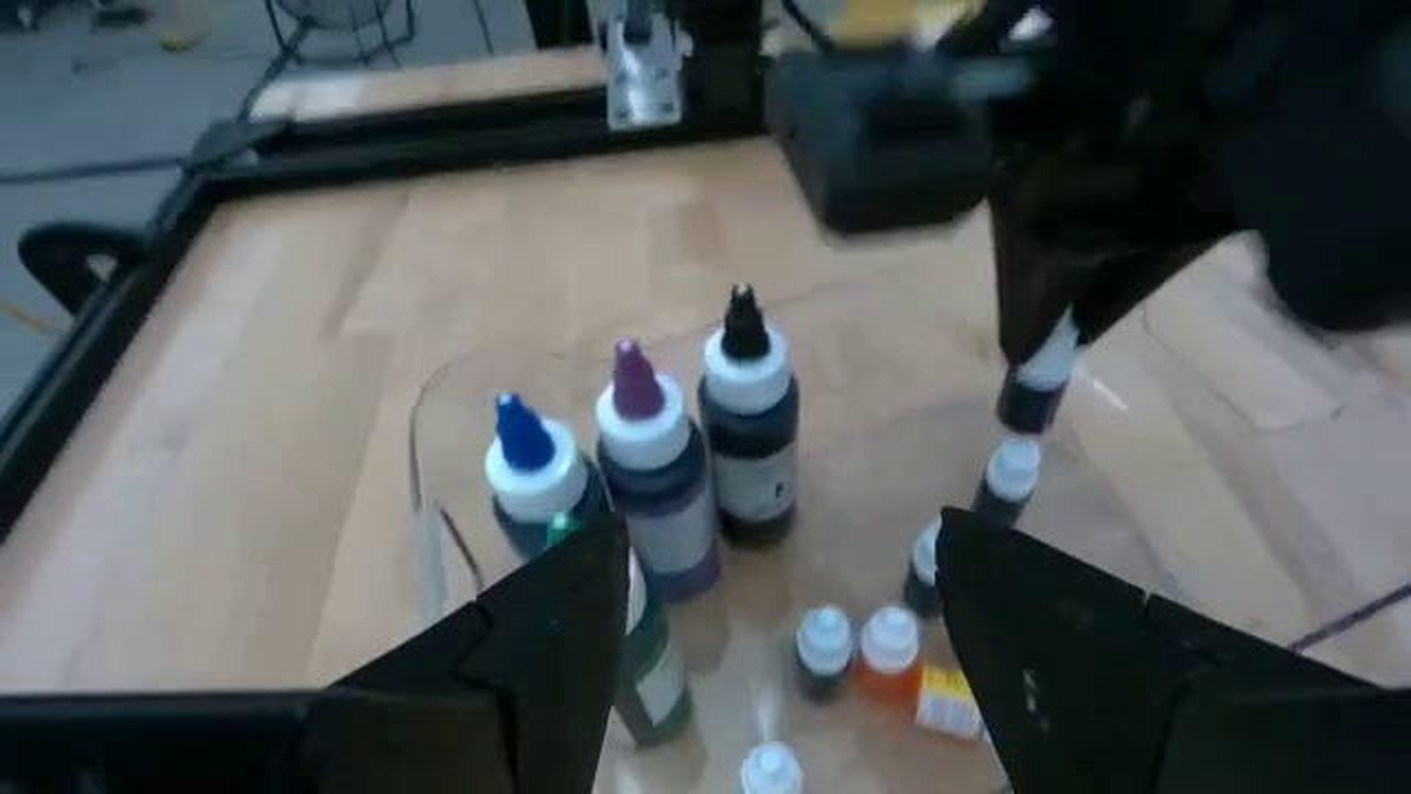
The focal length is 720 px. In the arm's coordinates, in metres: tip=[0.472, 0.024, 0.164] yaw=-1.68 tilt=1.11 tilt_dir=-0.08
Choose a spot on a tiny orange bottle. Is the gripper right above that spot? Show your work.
Tiny orange bottle: at (889, 660)
Spot straight below the gripper: (780, 778)
Gap right in the image: about 0.037 m
Gap up in the image: about 0.036 m
Image right, in the arm's axes = (cos(yaw), sin(yaw)) = (cos(-1.68), sin(-1.68)) = (-0.109, -0.994)
Image up, in the arm's axes = (-sin(yaw), cos(yaw)) = (0.994, -0.109)
Move = gap right * image right + gap up * image up = 0.037 * (-0.109, -0.994) + 0.036 * (0.994, -0.109) = (0.032, -0.041) m
Target = tip + move = (0.472, 0.024) + (0.032, -0.041) = (0.504, -0.017) m
Distance to move = sqrt(0.032^2 + (-0.041)^2) = 0.052 m
Lined up (within 0.02 m)? 0.052 >= 0.02, so no
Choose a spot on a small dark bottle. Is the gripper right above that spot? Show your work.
Small dark bottle: at (746, 393)
Spot straight below the gripper: (780, 778)
Gap right in the image: about -0.004 m
Gap up in the image: about 0.095 m
Image right, in the arm's axes = (cos(yaw), sin(yaw)) = (cos(-1.68), sin(-1.68)) = (-0.109, -0.994)
Image up, in the arm's axes = (-sin(yaw), cos(yaw)) = (0.994, -0.109)
Move = gap right * image right + gap up * image up = -0.004 * (-0.109, -0.994) + 0.095 * (0.994, -0.109) = (0.095, -0.006) m
Target = tip + move = (0.472, 0.024) + (0.095, -0.006) = (0.567, 0.018) m
Distance to move = sqrt(0.095^2 + (-0.006)^2) = 0.095 m
Lined up (within 0.02 m)? 0.095 >= 0.02, so no
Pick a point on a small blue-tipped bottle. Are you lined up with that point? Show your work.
Small blue-tipped bottle: at (541, 475)
Spot straight below the gripper: (780, 778)
Gap right in the image: about -0.062 m
Gap up in the image: about 0.060 m
Image right, in the arm's axes = (cos(yaw), sin(yaw)) = (cos(-1.68), sin(-1.68)) = (-0.109, -0.994)
Image up, in the arm's axes = (-sin(yaw), cos(yaw)) = (0.994, -0.109)
Move = gap right * image right + gap up * image up = -0.062 * (-0.109, -0.994) + 0.060 * (0.994, -0.109) = (0.066, 0.055) m
Target = tip + move = (0.472, 0.024) + (0.066, 0.055) = (0.538, 0.079) m
Distance to move = sqrt(0.066^2 + 0.055^2) = 0.086 m
Lined up (within 0.02 m)? 0.086 >= 0.02, so no
